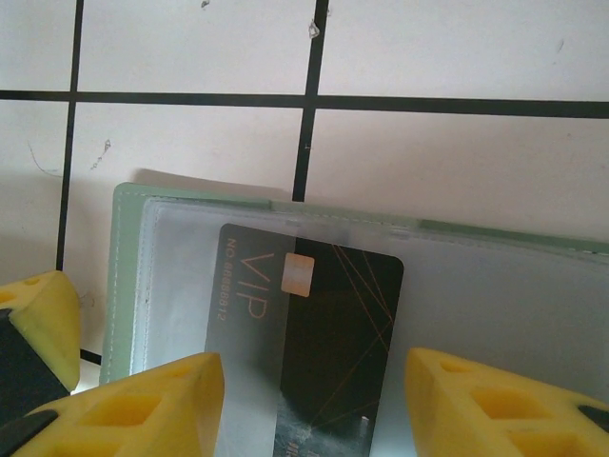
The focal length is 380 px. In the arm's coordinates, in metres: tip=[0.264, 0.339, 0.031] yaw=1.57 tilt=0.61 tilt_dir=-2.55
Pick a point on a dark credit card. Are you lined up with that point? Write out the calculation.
Dark credit card: at (303, 311)
Going straight down, the gripper lands at: (327, 357)
Offset right in the image ≈ -0.006 m
Offset up in the image ≈ 0.013 m
Image right, in the arm's axes = (cos(yaw), sin(yaw)) = (cos(1.57), sin(1.57)) = (0.001, 1.000)
Image up, in the arm's axes = (-sin(yaw), cos(yaw)) = (-1.000, 0.001)
Move = offset right · image right + offset up · image up = -0.006 · (0.001, 1.000) + 0.013 · (-1.000, 0.001) = (-0.013, -0.006) m
Goal = tip + move = (0.264, 0.339) + (-0.013, -0.006) = (0.251, 0.333) m
Length of the move = √((-0.013)² + (-0.006)²) = 0.014 m
Lined up (within 0.02 m)? 0.014 < 0.02, so yes
